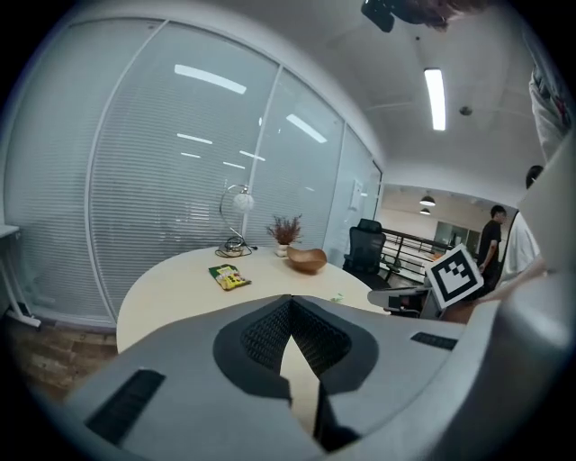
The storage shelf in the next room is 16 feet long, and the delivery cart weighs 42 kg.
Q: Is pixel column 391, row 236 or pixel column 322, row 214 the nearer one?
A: pixel column 322, row 214
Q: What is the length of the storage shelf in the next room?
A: 16 feet
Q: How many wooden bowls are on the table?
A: There is one wooden bowl on the table.
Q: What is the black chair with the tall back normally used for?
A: Sitting on
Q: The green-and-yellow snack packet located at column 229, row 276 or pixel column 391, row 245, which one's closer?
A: the green-and-yellow snack packet located at column 229, row 276
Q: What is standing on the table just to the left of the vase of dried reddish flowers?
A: It is a table lamp with a curved metal frame and a round white shade.
